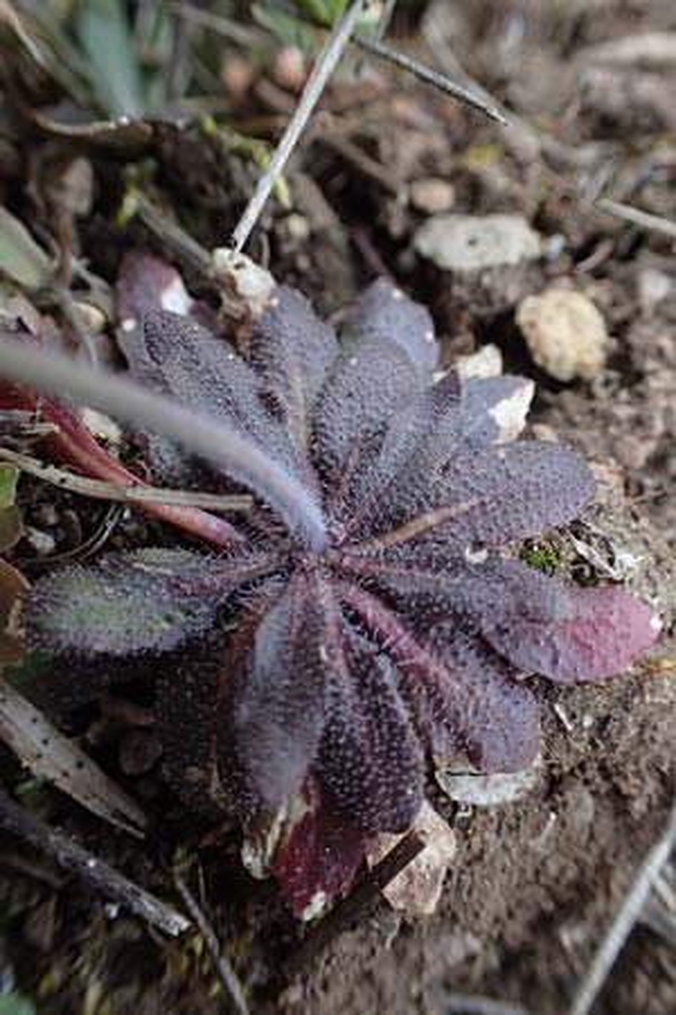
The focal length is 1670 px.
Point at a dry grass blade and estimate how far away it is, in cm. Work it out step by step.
Position in the image: (431, 77)
Edges: (354, 37), (508, 120)
Apparent size = sqrt((508 - 354)^2 + (120 - 37)^2) = 175 px
True size: about 1.2 cm
Depth = focal length * true size / apparent size = 1670 * 1.2 / 175 = 11.5 cm
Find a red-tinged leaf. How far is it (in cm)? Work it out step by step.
Position in the image: (519, 612)
Edges: (341, 558), (645, 648)
Apparent size = sqrt((645 - 341)^2 + (648 - 558)^2) = 317 px
True size: about 2.0 cm
Depth = focal length * true size / apparent size = 1670 * 2.0 / 317 = 10.5 cm
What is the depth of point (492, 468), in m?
0.111
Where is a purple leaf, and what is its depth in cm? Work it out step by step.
Position in the image: (134, 601)
Edges: (23, 623), (269, 569)
Apparent size = sqrt((269 - 23)^2 + (623 - 569)^2) = 252 px
True size: about 1.6 cm
Depth = focal length * true size / apparent size = 1670 * 1.6 / 252 = 10.6 cm
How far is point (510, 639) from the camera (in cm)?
10.6
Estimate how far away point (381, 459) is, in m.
0.113
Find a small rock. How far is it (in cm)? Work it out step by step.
Position in the image: (476, 242)
Edges: (413, 242), (539, 242)
Apparent size = 539 - 413 = 126 px
True size: about 1.1 cm
Depth = focal length * true size / apparent size = 1670 * 1.1 / 126 = 14.6 cm
